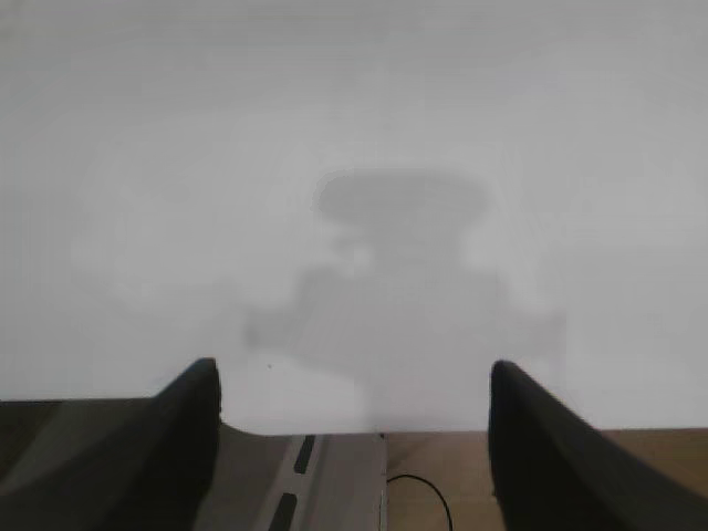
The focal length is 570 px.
Distance, the spot at <545, 227> to the spot at <540, 90> in cm? Roughly is fine. Just the number. -> 7
How far back from the lens is the spot at <600, 267> in cm? Roughly is fine. Just the number. -> 28
Any idea how far the spot at <89, 310> is from the spot at <600, 267> in cm? Roughly is fine. Just the number. -> 26
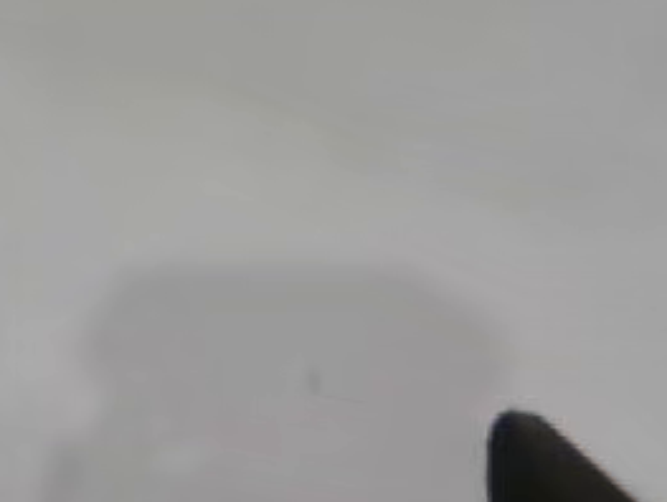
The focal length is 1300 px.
Distance, the spot at <330, 219> to the spot at <488, 328> in cm? Roughly is fine. Just the number. -> 4
How far back from the lens is the spot at <399, 95> in cm? Roughly is fine. Just the number. -> 30
Any idea how far the spot at <46, 424> is from the spot at <148, 242> in cm? Roughly is fine. Just the number. -> 4
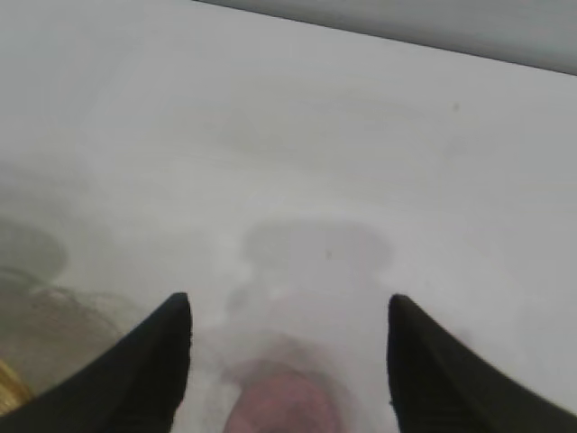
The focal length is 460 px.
Distance, the spot at <207, 57> to the spot at <326, 276> in cm? Roughly is fine. Just the number. -> 17
How far back from the lens is the spot at <207, 57> in cm? Roughly is fine. Just the number. -> 32
Any idea how far the spot at <222, 139> is from the spot at <484, 208> in cm? Roughly is fine. Just the number. -> 17
